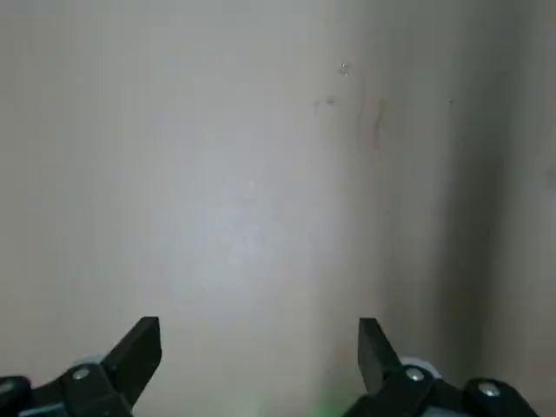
Input: Depth of the spot at <348, 16> from the viewer?
A. 51.1 cm
B. 34.8 cm
Output: A
Input: Compute the depth of the spot at <268, 67> in camera coordinates.
A. 25.7 cm
B. 12.4 cm
C. 6.0 cm
D. 53.3 cm
Output: D
Input: Say which is more distant from the camera: the spot at <438, 155> or the spot at <268, 378>.
A. the spot at <438, 155>
B. the spot at <268, 378>
Output: B
Input: What distance separates the spot at <215, 20> from the camera?
A. 28.0 cm
B. 15.0 cm
C. 52.1 cm
Output: C
Input: What distance is there between the spot at <268, 67> and the spot at <535, 115>?
A. 29.9 cm
B. 43.2 cm
Output: B
Input: the depth at the spot at <535, 115>?
A. 13.8 cm
B. 53.1 cm
C. 7.0 cm
D. 27.0 cm
Output: B
Input: How much distance separates the camera from the spot at <352, 54>?
A. 31.3 cm
B. 52.3 cm
Output: B
